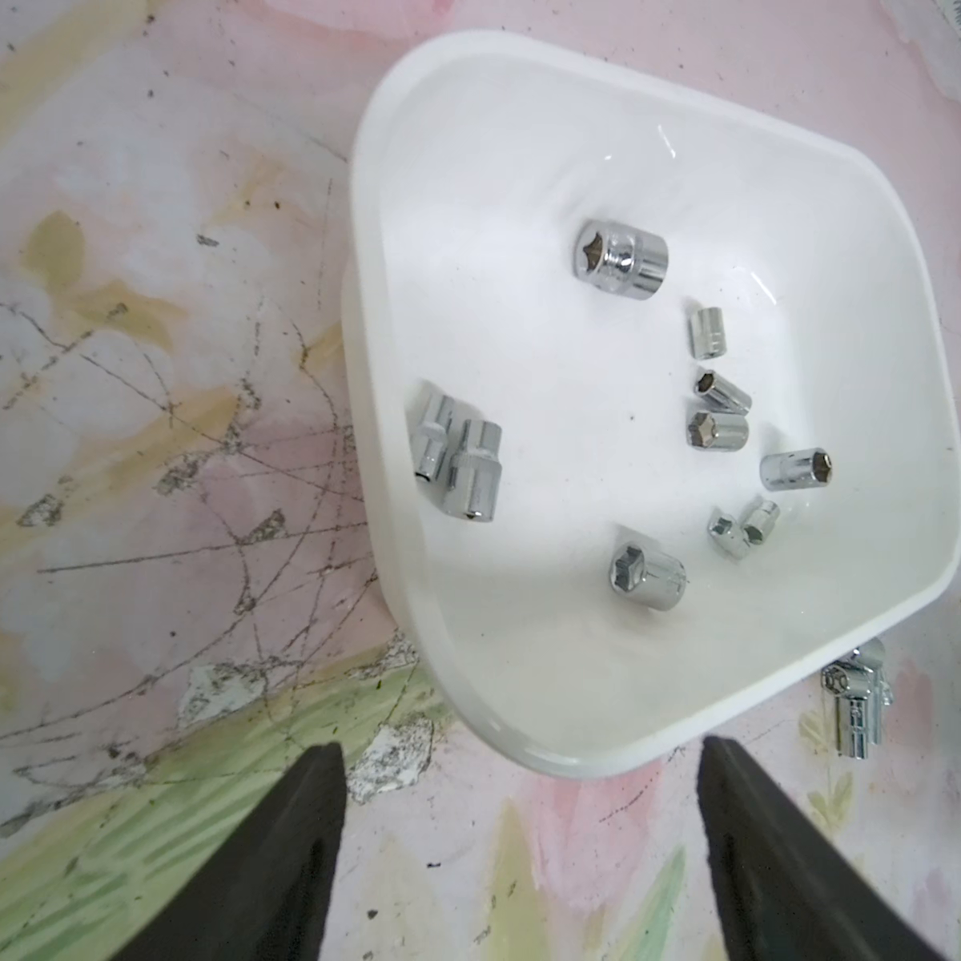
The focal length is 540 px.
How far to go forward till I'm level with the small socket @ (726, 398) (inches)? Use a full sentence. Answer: Along where the gripper points, the separation between its tips and the small socket @ (726, 398) is 6.4 in.
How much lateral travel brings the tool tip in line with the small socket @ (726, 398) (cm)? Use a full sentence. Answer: Relative to the jaws, the side-to-side position of the small socket @ (726, 398) is 9.0 cm to the right.
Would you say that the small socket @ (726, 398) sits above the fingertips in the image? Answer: Yes.
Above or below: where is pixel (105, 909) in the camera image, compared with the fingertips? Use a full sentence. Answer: Pixel (105, 909) appears below the fingertips in the camera image.
